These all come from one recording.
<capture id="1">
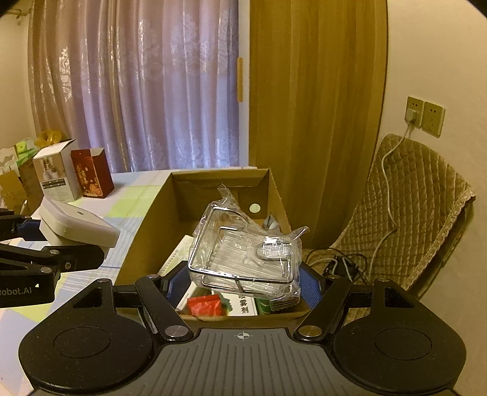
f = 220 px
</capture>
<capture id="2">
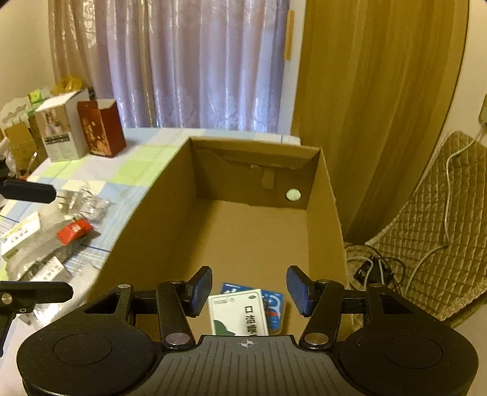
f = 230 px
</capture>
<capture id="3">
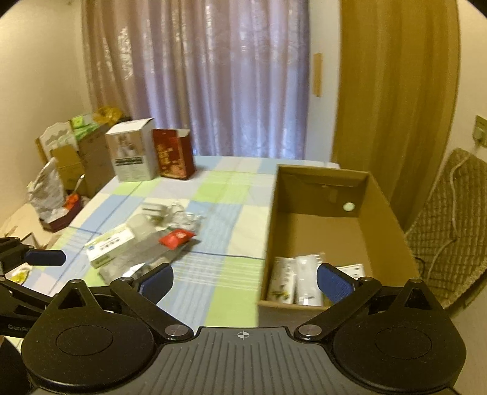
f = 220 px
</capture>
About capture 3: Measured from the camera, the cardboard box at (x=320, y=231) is 48 cm away.
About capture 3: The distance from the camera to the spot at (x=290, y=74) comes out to 125 cm.
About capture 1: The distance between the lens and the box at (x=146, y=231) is 32 cm.
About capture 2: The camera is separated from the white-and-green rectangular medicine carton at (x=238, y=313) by 21 cm.
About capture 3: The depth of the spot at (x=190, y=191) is 63 cm.
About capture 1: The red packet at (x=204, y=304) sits 27 cm from the camera.
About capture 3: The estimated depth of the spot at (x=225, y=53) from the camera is 124 cm.
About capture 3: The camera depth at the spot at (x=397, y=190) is 76 cm.
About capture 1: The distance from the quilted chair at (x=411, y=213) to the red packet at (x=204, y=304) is 57 cm.
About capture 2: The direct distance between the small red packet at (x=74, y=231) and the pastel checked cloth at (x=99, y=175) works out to 21 cm.
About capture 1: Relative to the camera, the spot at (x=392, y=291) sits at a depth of 7 cm.
